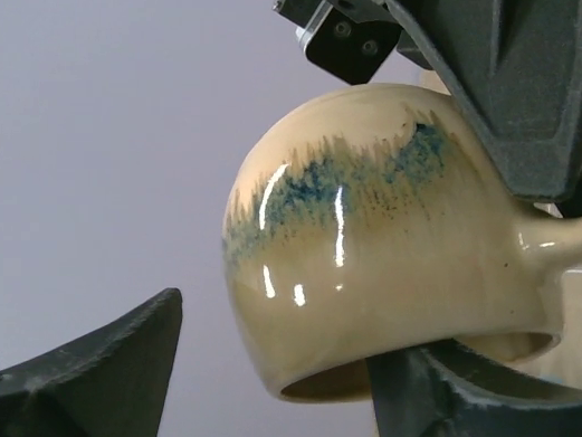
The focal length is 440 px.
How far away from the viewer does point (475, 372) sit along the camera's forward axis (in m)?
0.077

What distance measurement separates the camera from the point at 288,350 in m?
0.107

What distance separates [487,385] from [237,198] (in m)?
0.077

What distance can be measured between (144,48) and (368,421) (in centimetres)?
71.0

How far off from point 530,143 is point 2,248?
0.666 m

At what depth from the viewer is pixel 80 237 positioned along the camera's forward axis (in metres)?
0.618

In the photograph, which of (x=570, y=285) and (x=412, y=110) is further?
(x=570, y=285)

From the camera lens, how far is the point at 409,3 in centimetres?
12.7

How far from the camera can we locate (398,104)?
0.358 ft

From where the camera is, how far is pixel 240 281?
116 millimetres

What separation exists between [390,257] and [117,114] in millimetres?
629

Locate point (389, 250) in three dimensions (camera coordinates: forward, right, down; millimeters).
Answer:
(97, 22, 7)

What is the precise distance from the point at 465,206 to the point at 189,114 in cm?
63.0

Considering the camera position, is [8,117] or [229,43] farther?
[229,43]

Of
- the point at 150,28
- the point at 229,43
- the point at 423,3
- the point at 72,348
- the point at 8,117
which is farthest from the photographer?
the point at 229,43

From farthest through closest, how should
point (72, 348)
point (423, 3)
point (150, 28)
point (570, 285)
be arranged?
point (150, 28) → point (570, 285) → point (423, 3) → point (72, 348)

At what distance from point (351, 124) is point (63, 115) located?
0.621m

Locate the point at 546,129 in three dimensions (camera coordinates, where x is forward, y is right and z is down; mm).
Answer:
(89, 53, -18)

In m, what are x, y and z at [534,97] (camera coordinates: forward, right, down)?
(0.092, 0.052, -0.026)

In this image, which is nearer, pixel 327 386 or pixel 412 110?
pixel 412 110

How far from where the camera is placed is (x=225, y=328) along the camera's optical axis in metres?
0.678

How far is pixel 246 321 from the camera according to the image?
117mm

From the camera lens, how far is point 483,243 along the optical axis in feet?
0.313
